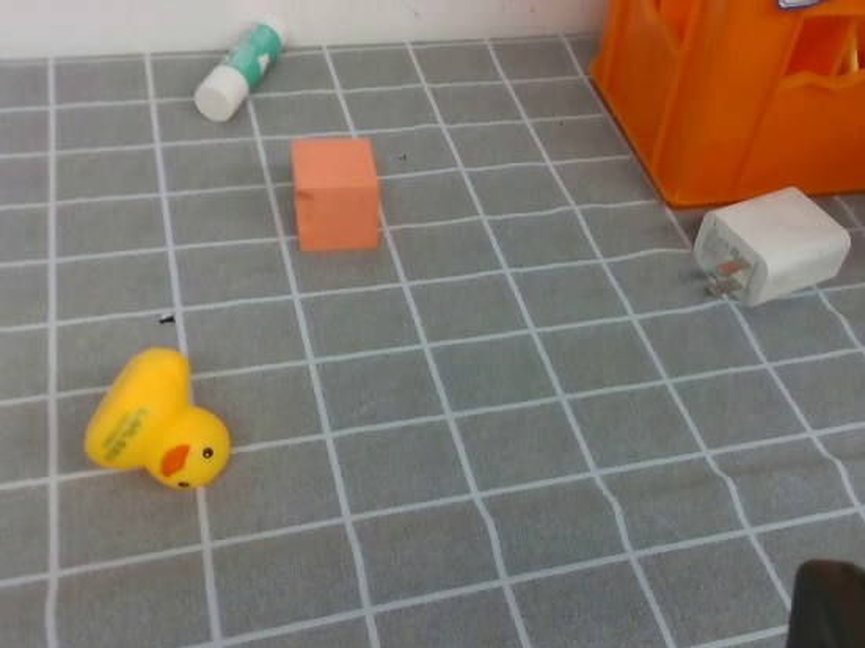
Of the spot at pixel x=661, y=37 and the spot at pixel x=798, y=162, the spot at pixel x=661, y=37 is higher.
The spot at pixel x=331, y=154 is 1.5 inches above the work surface.
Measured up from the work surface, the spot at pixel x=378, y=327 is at 0.0 inches.
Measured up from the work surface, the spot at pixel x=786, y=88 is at 2.8 inches.
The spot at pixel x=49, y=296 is 0.0 inches above the work surface.
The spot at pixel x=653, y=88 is 1.6 inches above the work surface.
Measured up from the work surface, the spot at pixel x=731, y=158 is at 1.2 inches.
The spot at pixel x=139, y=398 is 1.6 inches above the work surface.
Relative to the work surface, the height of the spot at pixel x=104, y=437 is 1.2 inches.
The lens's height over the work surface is 11.6 inches.
